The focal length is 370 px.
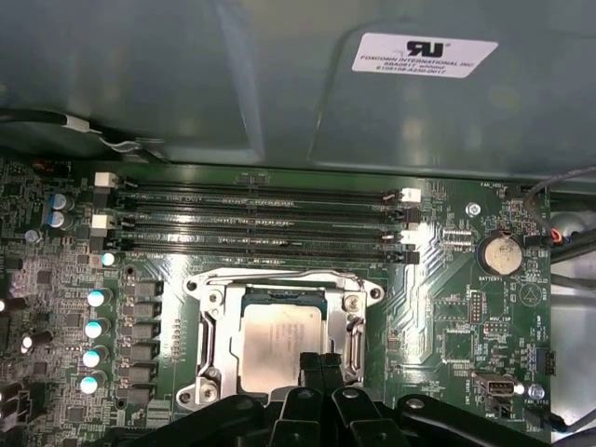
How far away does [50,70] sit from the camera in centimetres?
10.8

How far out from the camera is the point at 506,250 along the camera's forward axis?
0.191 meters

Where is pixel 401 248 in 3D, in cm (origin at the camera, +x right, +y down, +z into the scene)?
(5.3, 1.0, 18.5)

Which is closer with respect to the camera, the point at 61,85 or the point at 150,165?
the point at 61,85

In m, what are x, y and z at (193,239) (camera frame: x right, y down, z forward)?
(-0.052, 0.006, 0.189)

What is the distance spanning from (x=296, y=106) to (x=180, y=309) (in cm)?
12.0

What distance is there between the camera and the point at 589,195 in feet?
0.707

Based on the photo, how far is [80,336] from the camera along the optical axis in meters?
0.184

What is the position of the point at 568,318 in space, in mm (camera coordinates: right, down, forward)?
(157, 52, 210)

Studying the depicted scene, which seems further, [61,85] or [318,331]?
[318,331]

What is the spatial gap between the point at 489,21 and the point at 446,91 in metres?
0.032

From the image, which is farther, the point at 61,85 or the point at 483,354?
the point at 483,354

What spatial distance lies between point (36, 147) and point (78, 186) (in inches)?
1.02

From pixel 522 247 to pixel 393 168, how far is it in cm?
8.3

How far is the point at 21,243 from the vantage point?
7.32 inches

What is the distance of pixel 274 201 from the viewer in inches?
7.53

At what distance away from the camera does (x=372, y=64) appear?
0.300 ft

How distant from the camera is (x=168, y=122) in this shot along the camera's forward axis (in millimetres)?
149

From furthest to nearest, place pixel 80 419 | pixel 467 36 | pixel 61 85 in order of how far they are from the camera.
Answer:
1. pixel 80 419
2. pixel 61 85
3. pixel 467 36

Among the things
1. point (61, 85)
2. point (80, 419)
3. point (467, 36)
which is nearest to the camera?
point (467, 36)

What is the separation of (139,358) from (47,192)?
0.097 meters

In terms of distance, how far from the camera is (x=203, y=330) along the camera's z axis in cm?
18.2

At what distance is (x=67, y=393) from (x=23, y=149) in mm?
120
